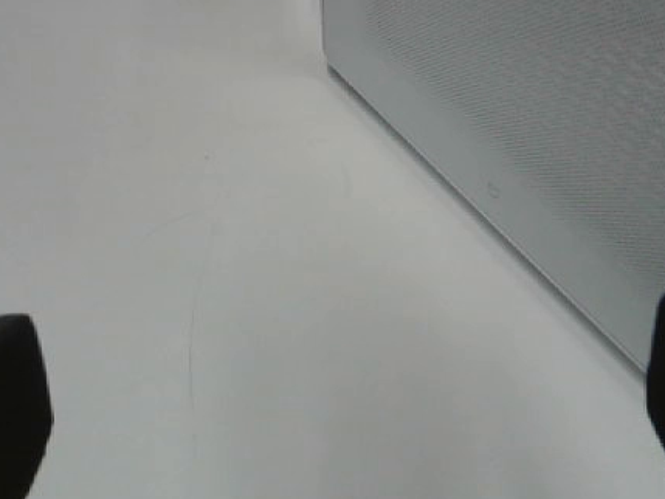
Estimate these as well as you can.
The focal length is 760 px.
Is the spot near (602, 101) nearer than 40 cm to the camera or not?
yes
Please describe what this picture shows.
The picture shows a pale, lightly scratched surface with a grey object bearing a finely patterned panel at the upper right, and dark gripper fingers at the left and right edges.
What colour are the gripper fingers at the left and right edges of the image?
Black.
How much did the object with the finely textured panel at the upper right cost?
The photo cannot show that.
